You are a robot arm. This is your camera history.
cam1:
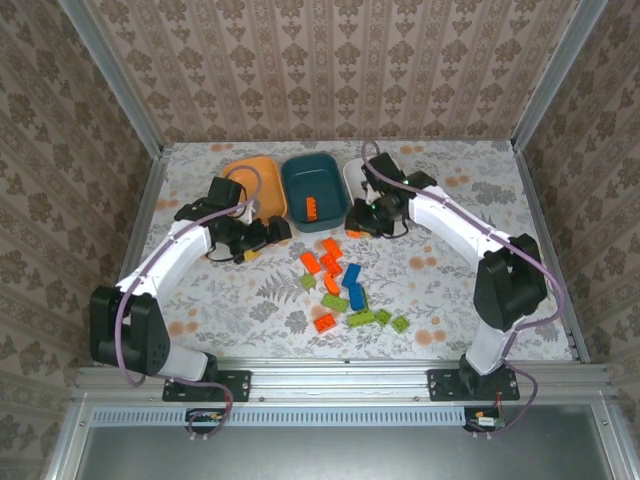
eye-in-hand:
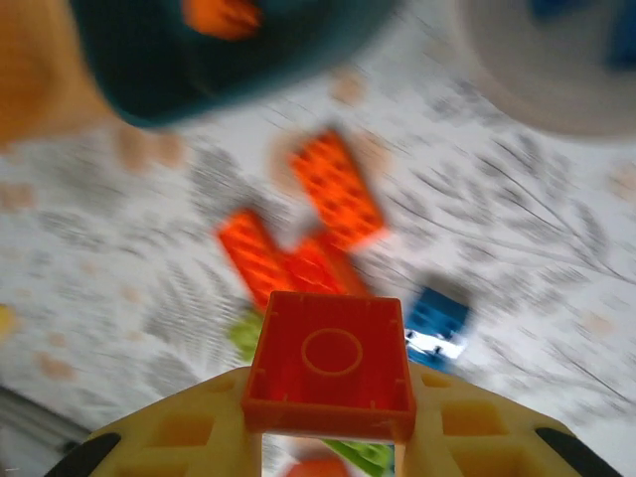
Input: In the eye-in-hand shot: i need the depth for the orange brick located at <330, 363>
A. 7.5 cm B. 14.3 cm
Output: A
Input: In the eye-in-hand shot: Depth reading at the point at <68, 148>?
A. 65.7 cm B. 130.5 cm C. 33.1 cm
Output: C
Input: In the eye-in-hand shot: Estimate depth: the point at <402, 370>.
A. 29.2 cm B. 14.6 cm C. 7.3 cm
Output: C
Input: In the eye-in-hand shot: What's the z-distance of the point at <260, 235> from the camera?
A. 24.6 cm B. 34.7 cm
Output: A
